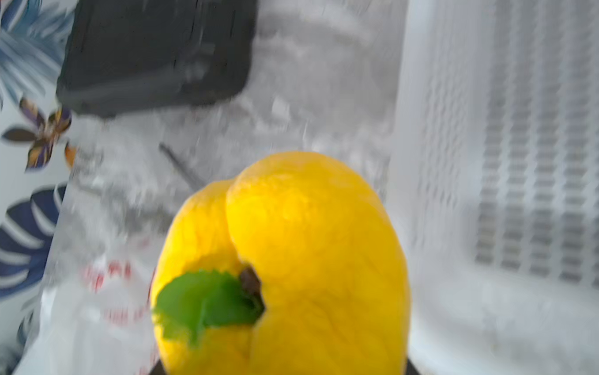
Pixel column 533, row 188 closer than pixel column 185, row 14?
[A] No
[B] Yes
B
For this image, determine the depth of pixel column 156, row 27.
[A] 355 mm
[B] 198 mm
A
Let me check the distance from pixel column 67, row 212 to pixel column 185, row 14.
[A] 425 mm
[B] 836 mm
A
Tell me the distance from the camera to pixel column 366, row 112.
[A] 111 mm
[B] 295 mm
[C] 181 mm
B
